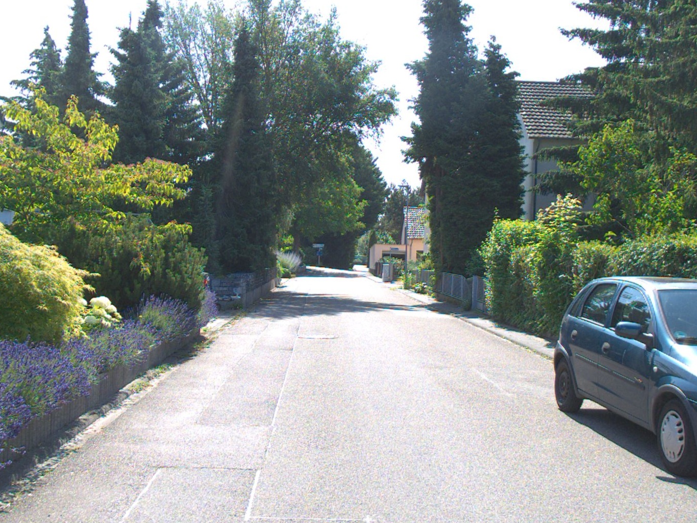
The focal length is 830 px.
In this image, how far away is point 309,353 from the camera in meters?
12.6

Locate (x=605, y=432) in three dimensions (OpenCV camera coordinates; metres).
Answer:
(2.32, 1.47, 7.61)

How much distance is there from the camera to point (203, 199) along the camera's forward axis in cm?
2796

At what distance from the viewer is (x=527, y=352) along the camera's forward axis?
14.1 metres

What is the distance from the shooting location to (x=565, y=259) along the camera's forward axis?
54.8ft

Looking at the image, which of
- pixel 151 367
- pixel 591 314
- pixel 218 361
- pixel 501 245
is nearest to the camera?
pixel 591 314

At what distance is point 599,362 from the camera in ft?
26.4

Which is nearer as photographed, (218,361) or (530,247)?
(218,361)

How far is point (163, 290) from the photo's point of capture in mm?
12433

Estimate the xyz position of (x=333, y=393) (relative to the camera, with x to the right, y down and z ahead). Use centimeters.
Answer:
(-17, 137, 905)

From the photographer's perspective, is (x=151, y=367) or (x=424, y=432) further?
(x=151, y=367)

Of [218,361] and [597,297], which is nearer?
[597,297]

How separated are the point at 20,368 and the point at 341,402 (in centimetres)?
376

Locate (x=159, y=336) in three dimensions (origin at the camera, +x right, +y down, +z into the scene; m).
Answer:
(-2.42, 0.92, 10.47)

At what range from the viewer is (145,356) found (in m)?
9.69

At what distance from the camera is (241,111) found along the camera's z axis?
28231 mm

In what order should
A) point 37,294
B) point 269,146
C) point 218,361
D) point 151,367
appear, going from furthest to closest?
point 269,146, point 218,361, point 151,367, point 37,294

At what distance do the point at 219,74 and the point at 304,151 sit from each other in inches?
188

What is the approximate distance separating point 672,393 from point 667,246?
5472mm

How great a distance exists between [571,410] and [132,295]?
646cm

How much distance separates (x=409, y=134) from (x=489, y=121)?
4.04 m

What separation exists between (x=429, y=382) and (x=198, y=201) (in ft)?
61.3

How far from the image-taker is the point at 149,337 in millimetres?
10293
